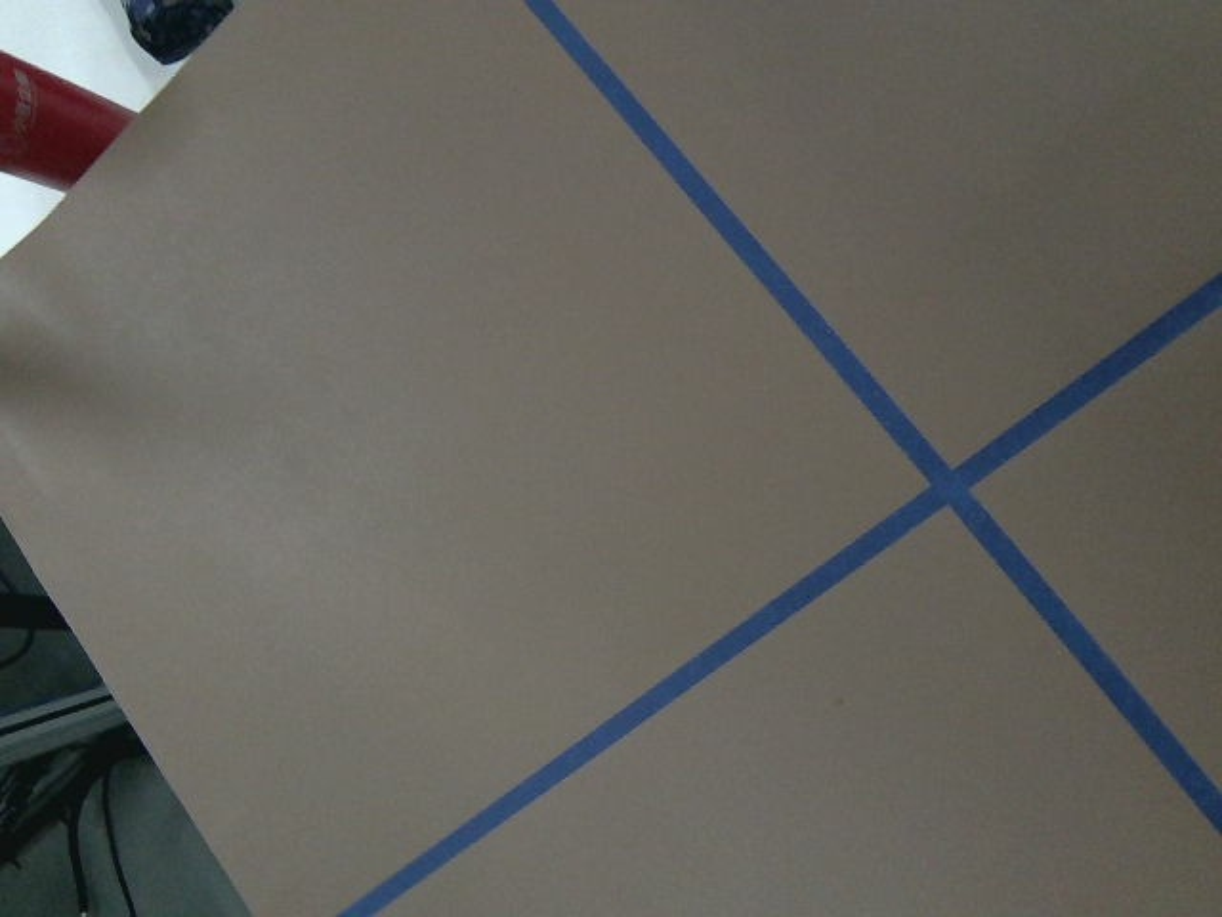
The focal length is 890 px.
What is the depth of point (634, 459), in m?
0.369
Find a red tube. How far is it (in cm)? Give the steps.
Pixel: (58, 125)
Edge pixels: (24, 177), (68, 82)
Apparent size = √((68 − 24)² + (177 − 82)²) = 105 px
Actual size ≈ 4.9 cm
Depth = focal length × actual size / apparent size = 890 × 4.9 / 105 = 41.5 cm
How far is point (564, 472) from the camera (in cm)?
37.5
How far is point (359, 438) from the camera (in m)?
0.394
